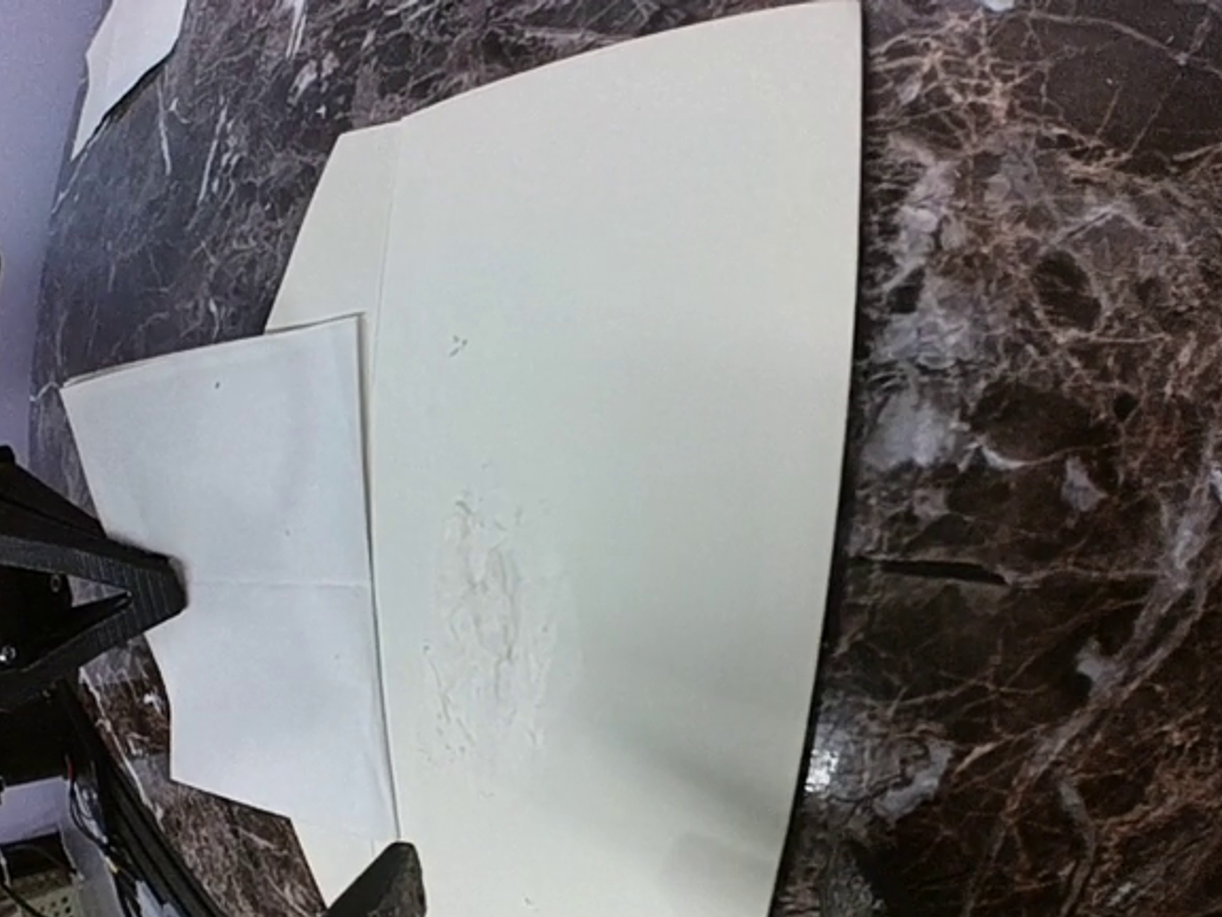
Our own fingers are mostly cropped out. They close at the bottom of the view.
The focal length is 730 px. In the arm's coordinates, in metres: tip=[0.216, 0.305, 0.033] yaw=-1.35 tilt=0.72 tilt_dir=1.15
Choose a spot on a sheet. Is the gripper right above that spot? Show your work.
Sheet: at (219, 451)
Where the gripper would land: (705, 820)
Gap right in the picture ≈ -0.130 m
Gap up in the picture ≈ 0.065 m
Picture right, in the arm's axes = (cos(yaw), sin(yaw)) = (cos(-1.35), sin(-1.35)) = (0.219, -0.976)
Picture up, in the arm's axes = (-sin(yaw), cos(yaw)) = (0.976, 0.219)
Move = gap right * picture right + gap up * picture up = -0.130 * (0.219, -0.976) + 0.065 * (0.976, 0.219) = (0.035, 0.141) m
Goal = tip + move = (0.216, 0.305) + (0.035, 0.141) = (0.251, 0.446) m
Distance to move = sqrt(0.035^2 + 0.141^2) = 0.145 m
Lined up (within 0.02 m)? 0.145 >= 0.02, so no
